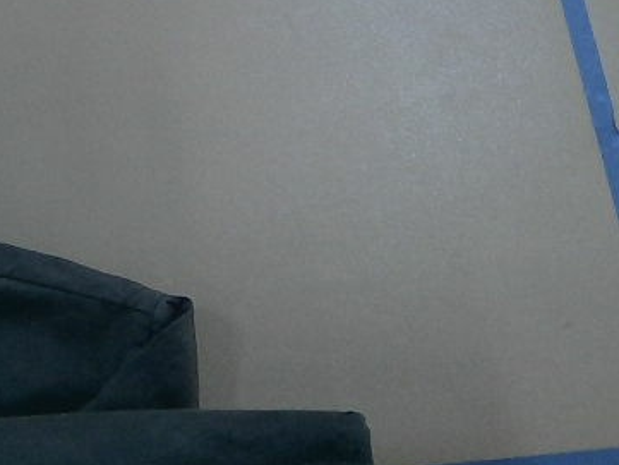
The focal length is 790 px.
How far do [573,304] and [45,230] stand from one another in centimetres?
22.2

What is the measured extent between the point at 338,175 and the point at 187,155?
0.068 m

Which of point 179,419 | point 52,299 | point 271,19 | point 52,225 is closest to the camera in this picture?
point 179,419

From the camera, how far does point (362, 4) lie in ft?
1.214

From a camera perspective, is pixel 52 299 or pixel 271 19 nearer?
pixel 52 299

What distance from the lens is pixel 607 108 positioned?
35.0cm

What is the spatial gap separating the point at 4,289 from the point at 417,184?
0.180m

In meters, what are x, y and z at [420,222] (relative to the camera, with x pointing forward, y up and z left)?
(0.338, 0.004, -0.046)

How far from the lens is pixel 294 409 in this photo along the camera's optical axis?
0.317 m

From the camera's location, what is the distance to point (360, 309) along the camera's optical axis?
328 millimetres

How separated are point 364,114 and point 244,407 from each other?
13.7 cm

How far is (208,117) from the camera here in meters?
0.356

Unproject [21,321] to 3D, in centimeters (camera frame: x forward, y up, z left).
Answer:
(32.2, -3.7, 11.9)

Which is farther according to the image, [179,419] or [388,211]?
[388,211]

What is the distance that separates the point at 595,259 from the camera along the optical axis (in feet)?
1.086

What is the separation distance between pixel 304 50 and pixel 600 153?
13.6 cm

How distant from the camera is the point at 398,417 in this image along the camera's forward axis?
1.035ft

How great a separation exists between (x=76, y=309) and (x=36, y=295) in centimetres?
1.8

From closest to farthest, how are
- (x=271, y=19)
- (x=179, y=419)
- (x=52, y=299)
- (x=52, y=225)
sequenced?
(x=179, y=419)
(x=52, y=299)
(x=52, y=225)
(x=271, y=19)

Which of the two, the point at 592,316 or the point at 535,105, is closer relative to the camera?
the point at 592,316

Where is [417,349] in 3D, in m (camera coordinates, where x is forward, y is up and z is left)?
(0.323, -0.046, -0.042)

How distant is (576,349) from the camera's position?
0.321m

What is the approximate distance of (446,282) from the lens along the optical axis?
1.083 feet
